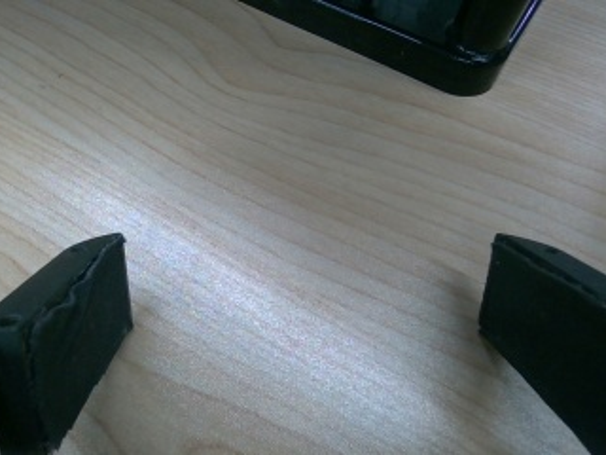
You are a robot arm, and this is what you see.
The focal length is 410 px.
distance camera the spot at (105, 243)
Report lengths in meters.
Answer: 0.074 meters.
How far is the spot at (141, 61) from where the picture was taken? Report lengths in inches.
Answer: 5.4 inches.
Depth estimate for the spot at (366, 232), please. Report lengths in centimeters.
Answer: 11.1 centimeters.
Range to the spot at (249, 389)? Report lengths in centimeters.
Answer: 9.0 centimeters.
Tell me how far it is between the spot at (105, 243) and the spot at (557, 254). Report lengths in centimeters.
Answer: 8.2 centimeters.
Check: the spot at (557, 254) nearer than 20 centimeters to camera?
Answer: Yes.
